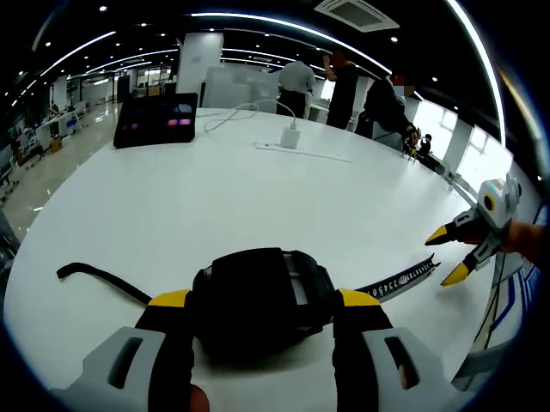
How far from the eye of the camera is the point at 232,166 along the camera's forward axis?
32.9 cm

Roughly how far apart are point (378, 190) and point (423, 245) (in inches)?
7.12

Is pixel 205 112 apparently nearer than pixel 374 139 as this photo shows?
Yes

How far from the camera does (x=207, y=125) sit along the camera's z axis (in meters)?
0.543

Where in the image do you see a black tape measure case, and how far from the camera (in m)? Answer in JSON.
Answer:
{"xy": [261, 294], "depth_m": 0.071}

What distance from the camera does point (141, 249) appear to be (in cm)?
15.5

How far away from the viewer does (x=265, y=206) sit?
0.254 meters

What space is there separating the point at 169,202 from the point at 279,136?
0.448 meters

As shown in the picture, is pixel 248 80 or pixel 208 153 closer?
pixel 208 153

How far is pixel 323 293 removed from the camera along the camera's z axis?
0.077 m

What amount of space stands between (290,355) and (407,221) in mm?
356

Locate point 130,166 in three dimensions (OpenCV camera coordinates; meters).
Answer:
(-0.274, -0.082, 0.272)

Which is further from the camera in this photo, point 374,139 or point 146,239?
point 374,139

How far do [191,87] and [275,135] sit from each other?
373.3 cm

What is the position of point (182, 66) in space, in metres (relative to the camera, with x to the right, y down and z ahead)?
(-1.828, -2.974, 2.590)

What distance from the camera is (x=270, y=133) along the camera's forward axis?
571 mm

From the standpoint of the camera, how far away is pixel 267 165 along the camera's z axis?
364 mm

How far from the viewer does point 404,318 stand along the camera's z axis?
13.9 cm
